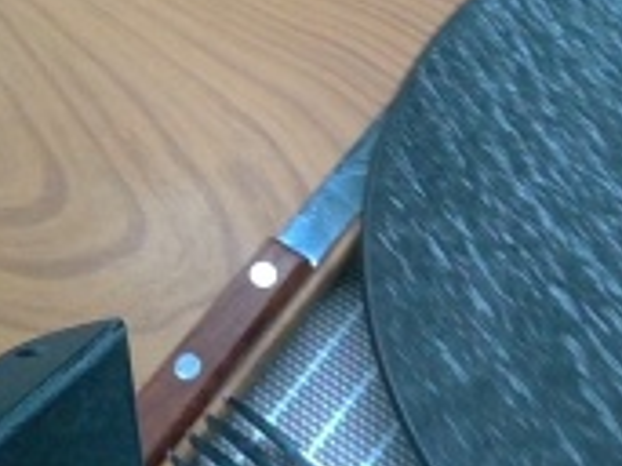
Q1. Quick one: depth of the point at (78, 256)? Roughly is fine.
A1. 0.22 meters

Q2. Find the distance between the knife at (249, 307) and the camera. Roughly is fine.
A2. 0.19 meters

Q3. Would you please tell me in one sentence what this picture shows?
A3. The picture shows a brown-handled knife on a wood-grain surface, its blade partly hidden by a dark round object with pale streaks, with a woven mat-like surface beside it and black gripper parts at the lower edge.

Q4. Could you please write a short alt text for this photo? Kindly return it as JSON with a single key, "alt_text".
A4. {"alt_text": "A knife with a brown riveted handle lying on a wood-grain surface, partly covered by a dark, round, streaky-textured object."}

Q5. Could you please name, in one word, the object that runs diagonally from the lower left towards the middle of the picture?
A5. Knife

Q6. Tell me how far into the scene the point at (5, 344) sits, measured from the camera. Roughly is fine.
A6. 0.21 meters

